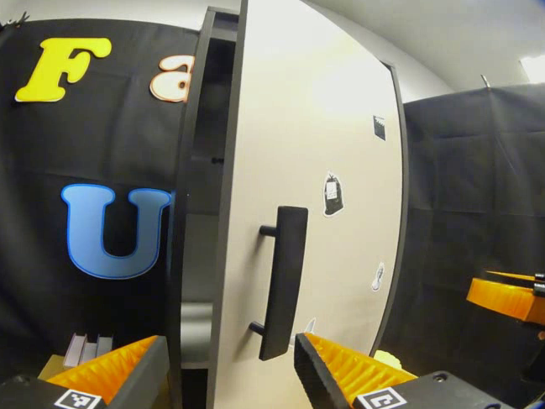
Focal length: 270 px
**Would you say the spot at (203, 267) or the tall dark cabinet at pixel (190, 158) is farther from the camera?**
the spot at (203, 267)

**Depth reading at the spot at (196, 317)? A rough figure will do.**
approx. 52 centimeters

**Please estimate how far the spot at (203, 267) lies from the tall dark cabinet at pixel (190, 158). A rough figure will do.**
approx. 39 centimeters

